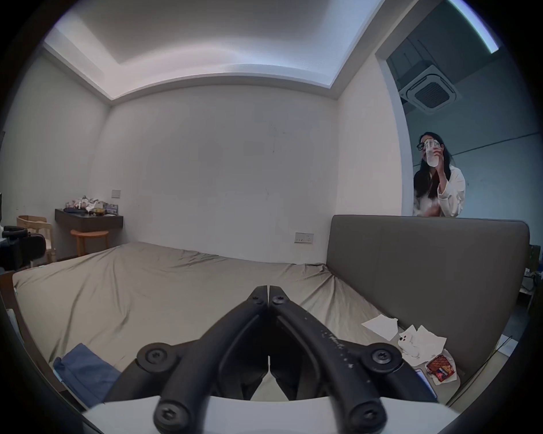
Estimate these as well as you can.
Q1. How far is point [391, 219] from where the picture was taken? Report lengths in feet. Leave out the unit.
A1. 2.3

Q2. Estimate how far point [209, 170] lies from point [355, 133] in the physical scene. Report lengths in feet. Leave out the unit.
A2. 4.5

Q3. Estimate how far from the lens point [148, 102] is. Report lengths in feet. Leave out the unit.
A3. 4.4

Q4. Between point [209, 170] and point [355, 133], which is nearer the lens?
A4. point [355, 133]

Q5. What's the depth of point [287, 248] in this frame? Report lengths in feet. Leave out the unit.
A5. 4.9

